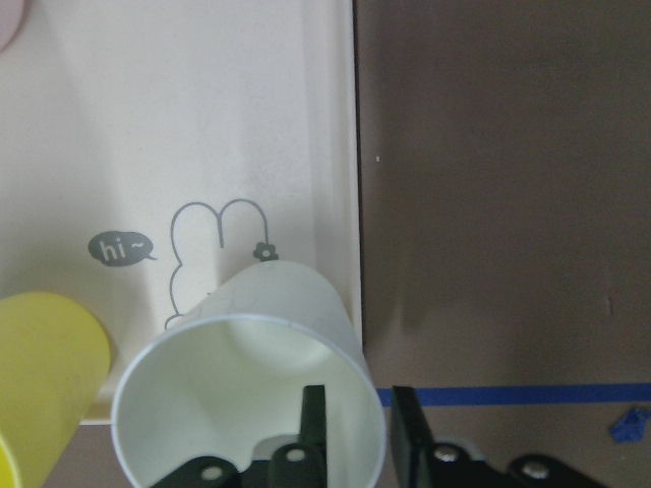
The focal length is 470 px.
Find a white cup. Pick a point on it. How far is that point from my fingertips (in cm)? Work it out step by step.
Where the fingertips would meet: pixel (364, 415), depth ~ 16.0 cm
White cup: pixel (216, 388), depth ~ 18.9 cm
Ahead = object depth - fingertip depth = 18.9 - 16.0 = 2.9 cm
Right of the fingertips ~ -5.7 cm
Down from the fingertips ~ 0.0 cm
Distance = sqrt(ahead**2 + right**2 + down**2) = sqrt(2.9**2 + (-5.7)**2 + 0.0**2) = 6.4 cm
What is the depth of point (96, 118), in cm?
19.0
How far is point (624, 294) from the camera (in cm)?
20.9
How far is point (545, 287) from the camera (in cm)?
20.8
